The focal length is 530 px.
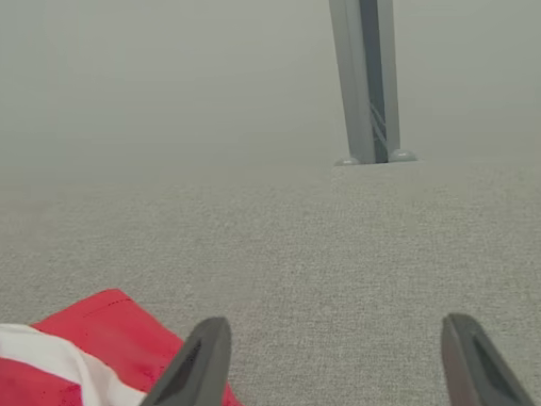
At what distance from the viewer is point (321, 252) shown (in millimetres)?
318

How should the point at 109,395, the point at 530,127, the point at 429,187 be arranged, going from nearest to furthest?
1. the point at 109,395
2. the point at 429,187
3. the point at 530,127

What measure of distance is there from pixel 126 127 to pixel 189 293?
20.54 inches

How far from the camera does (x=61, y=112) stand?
785mm

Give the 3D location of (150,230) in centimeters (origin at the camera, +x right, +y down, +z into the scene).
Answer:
(-8.4, 2.1, 38.3)

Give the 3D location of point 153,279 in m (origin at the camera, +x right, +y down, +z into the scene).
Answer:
(-0.070, 0.047, 0.323)

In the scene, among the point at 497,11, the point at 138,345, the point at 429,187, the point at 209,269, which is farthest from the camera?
the point at 497,11

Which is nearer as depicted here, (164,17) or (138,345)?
(138,345)

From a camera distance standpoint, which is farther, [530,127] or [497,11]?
[530,127]

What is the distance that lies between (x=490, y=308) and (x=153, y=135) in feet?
2.01

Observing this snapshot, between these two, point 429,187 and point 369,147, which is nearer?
point 429,187

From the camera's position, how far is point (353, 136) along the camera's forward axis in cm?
73.1

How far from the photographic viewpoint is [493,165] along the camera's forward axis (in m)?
0.40

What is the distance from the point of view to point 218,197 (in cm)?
42.0

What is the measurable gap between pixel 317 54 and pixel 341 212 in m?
0.37

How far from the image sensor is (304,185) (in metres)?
0.41

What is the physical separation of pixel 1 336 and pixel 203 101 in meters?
0.56

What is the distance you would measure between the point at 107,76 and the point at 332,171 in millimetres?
428

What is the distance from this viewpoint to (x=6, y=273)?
367mm

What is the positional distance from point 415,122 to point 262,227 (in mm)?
420

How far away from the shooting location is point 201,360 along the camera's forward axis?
0.293 ft

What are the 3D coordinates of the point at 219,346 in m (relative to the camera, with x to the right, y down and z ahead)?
(-0.010, 0.026, 0.095)

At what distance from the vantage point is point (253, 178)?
1.479 ft
